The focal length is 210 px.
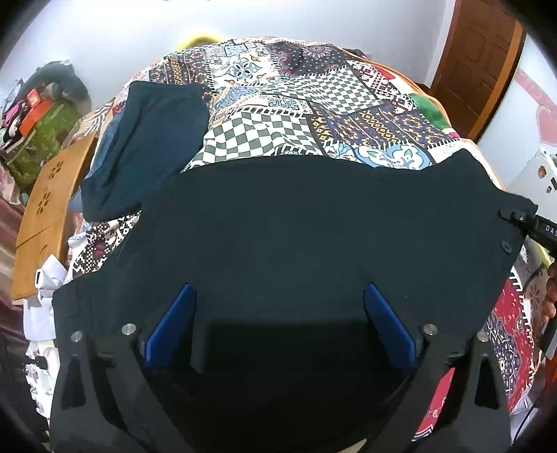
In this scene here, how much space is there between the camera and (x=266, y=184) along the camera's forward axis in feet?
0.554

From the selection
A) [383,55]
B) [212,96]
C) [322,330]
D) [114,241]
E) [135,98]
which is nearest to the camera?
[322,330]

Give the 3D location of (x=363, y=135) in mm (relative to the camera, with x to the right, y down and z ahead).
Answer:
(147, -156, 328)

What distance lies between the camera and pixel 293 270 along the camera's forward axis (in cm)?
12.6

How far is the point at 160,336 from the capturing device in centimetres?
6.6

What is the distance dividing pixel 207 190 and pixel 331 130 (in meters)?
0.222

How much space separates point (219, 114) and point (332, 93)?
267 millimetres

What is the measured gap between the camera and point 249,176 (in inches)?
6.94

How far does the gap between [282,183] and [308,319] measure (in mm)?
105

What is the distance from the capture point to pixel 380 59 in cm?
128.7

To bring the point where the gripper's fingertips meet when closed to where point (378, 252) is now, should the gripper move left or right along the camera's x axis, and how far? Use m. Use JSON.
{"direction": "right", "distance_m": 0.066}

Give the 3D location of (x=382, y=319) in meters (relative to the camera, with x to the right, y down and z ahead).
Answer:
(0.049, 0.045, 0.086)

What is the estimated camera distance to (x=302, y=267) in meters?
0.127

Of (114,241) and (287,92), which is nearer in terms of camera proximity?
(114,241)

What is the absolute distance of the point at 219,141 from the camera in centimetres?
26.7

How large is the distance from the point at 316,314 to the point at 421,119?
0.446 meters

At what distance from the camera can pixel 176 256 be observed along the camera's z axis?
0.141 m

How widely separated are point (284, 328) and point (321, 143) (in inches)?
9.87

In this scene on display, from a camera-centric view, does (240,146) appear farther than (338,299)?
Yes

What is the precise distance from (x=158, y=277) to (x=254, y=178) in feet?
0.357

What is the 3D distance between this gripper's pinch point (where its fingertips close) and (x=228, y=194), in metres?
0.078

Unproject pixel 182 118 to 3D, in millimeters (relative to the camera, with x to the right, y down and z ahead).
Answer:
(-193, -211, 356)

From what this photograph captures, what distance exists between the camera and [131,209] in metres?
0.267

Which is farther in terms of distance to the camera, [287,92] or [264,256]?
[287,92]

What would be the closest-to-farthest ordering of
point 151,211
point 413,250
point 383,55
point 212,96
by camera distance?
point 413,250
point 151,211
point 212,96
point 383,55

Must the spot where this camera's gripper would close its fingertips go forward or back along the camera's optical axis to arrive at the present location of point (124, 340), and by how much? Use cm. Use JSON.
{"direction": "back", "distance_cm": 7.5}

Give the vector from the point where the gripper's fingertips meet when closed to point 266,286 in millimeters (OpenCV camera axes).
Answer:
(-7, 1, -8)
